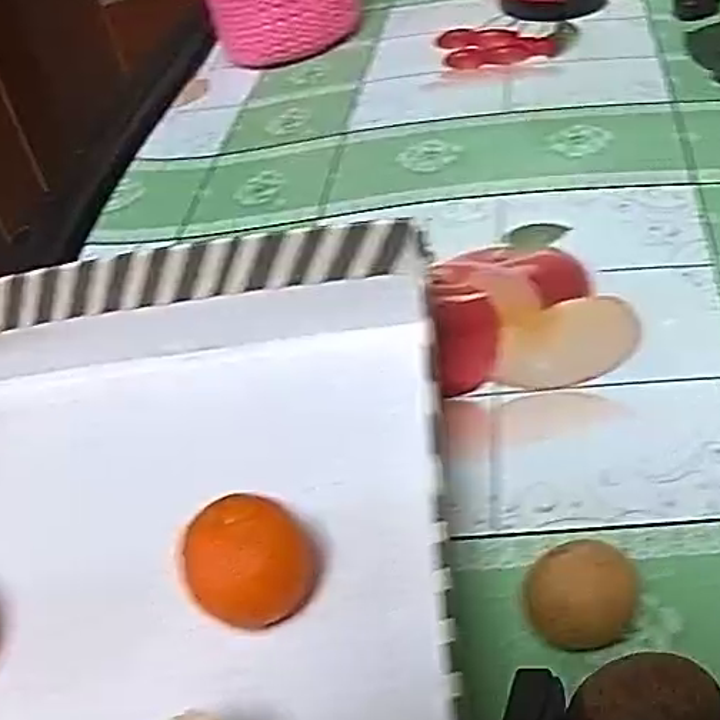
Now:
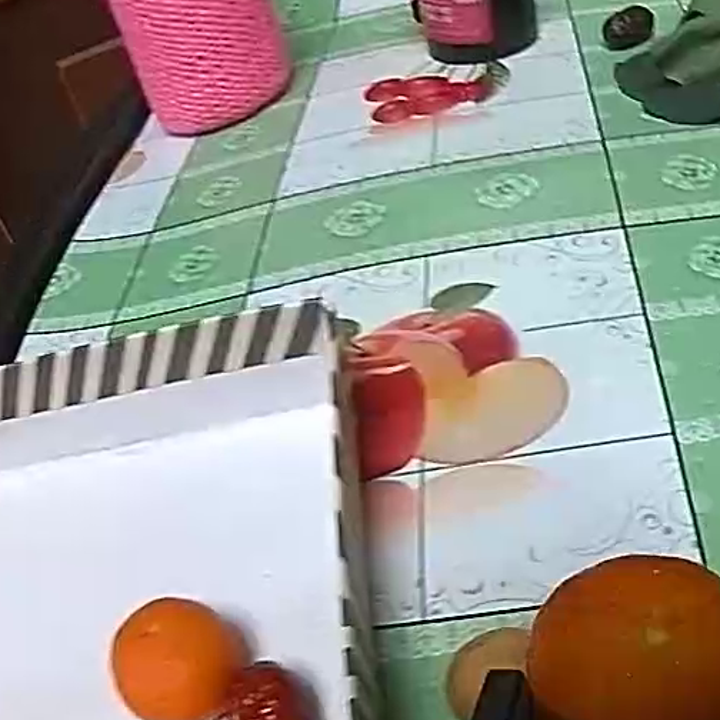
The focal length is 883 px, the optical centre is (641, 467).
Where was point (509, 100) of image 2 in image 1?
[580, 58]
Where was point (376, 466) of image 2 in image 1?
[454, 385]
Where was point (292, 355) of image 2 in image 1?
[375, 272]
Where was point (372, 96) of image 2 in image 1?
[443, 43]
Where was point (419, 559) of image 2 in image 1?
[492, 476]
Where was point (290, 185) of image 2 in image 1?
[362, 120]
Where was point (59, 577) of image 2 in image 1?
[119, 475]
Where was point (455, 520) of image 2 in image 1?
[529, 442]
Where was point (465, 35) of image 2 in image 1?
out of view
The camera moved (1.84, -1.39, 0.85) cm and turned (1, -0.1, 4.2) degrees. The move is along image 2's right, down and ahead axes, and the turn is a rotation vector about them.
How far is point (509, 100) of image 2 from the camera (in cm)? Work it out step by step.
In image 1: (580, 58)
Lens distortion: too large to triangulate
Depth by eye: about 36.2 cm
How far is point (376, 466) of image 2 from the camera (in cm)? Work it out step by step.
In image 1: (454, 385)
Lens distortion: too large to triangulate
Depth by eye: about 23.4 cm
